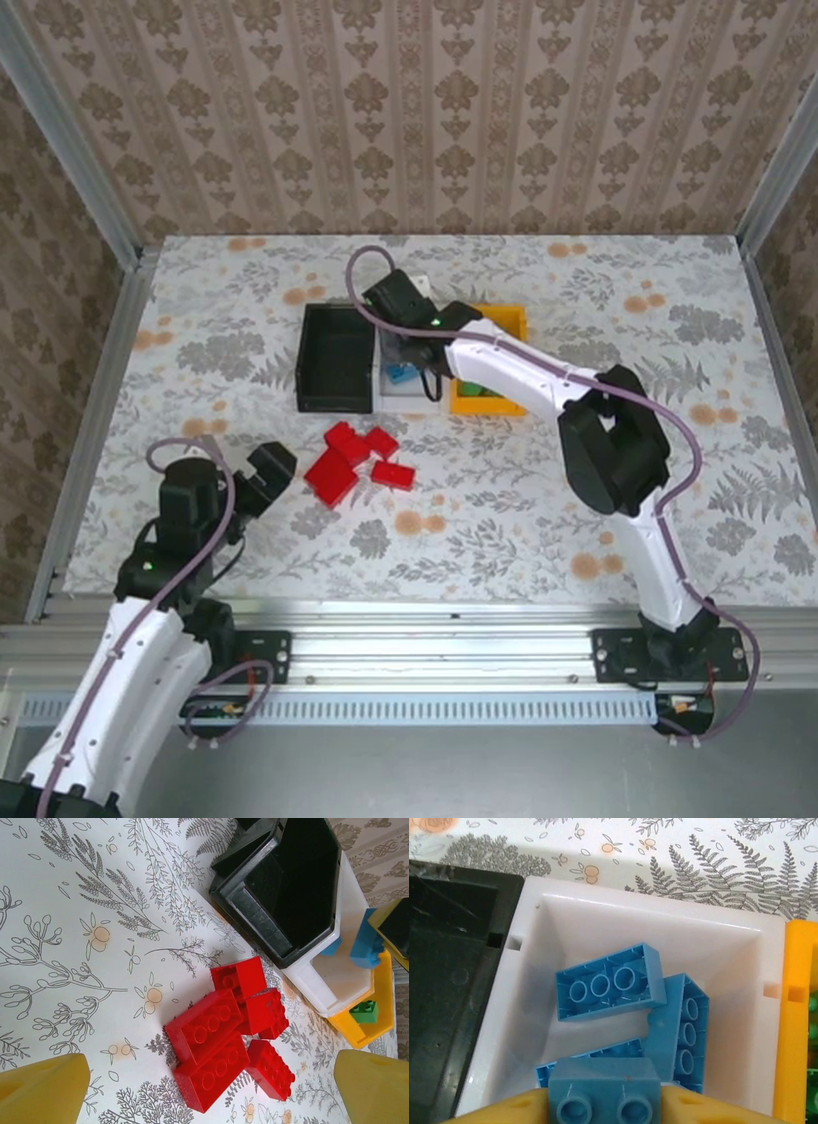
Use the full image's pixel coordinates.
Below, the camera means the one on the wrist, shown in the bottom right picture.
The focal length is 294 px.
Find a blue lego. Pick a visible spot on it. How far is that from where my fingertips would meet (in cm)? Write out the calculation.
Where the fingertips would meet: pixel (605, 1101), depth ≈ 9.3 cm
Blue lego: pixel (603, 1105), depth ≈ 8.2 cm
Forward = object depth − fingertip depth = 8.2 − 9.3 = -1.1 cm
Right of the fingertips ≈ -0.1 cm
Down from the fingertips ≈ -0.3 cm
Straight-line distance = √(forward² + right² + down²) = √((-1.1)² + (-0.1)² + (-0.3)²) = 1.1 cm
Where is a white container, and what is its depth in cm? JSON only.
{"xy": [643, 899], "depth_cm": 13.2}
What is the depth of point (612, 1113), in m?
0.08
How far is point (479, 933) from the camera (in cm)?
19.9
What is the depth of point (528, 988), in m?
0.14
